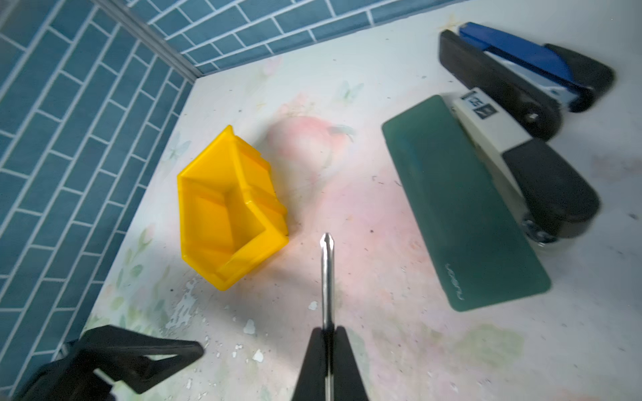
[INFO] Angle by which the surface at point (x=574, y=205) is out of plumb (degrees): 84
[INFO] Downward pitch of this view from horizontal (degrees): 53
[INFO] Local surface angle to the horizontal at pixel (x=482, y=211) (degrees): 5
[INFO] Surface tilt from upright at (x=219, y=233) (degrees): 0
